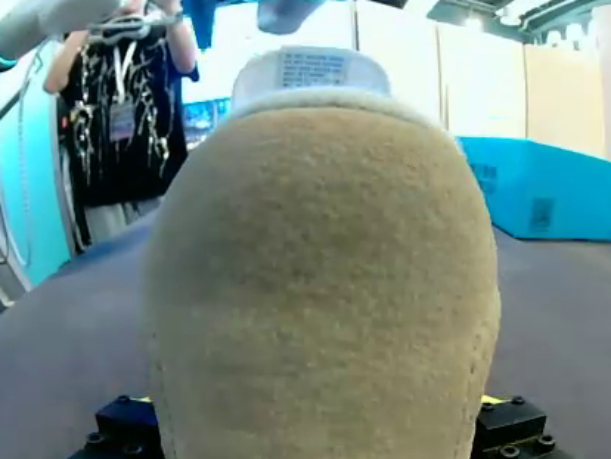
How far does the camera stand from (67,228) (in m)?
2.069

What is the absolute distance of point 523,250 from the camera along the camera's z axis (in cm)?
32.2

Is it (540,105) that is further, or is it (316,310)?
(540,105)

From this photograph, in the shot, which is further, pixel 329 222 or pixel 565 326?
pixel 565 326

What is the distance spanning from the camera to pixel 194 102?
1.770 metres

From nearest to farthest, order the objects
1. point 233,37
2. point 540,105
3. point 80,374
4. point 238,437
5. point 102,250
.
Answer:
point 238,437
point 80,374
point 102,250
point 233,37
point 540,105

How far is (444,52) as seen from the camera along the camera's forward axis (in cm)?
185.4

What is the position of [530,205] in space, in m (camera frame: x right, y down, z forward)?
(0.307, -0.043, 0.347)

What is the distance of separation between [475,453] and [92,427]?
6.85 inches

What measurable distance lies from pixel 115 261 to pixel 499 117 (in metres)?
2.570

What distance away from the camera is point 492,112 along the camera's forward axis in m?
1.973

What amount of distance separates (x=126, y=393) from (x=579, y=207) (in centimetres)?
57.8

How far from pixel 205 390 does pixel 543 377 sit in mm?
186

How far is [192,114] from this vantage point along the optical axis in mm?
1971

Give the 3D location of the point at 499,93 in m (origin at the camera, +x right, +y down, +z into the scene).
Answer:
(1.478, -1.124, 1.926)

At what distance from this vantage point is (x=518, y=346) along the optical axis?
159 mm

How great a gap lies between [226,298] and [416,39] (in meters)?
2.359

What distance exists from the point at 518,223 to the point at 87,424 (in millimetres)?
501

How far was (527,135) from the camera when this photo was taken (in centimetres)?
199.9

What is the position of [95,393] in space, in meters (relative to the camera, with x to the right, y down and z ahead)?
(-0.128, 0.091, 0.135)

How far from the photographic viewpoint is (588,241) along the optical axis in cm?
35.1

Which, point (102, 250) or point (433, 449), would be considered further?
point (102, 250)

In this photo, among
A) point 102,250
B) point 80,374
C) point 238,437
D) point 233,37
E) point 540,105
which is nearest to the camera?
point 238,437
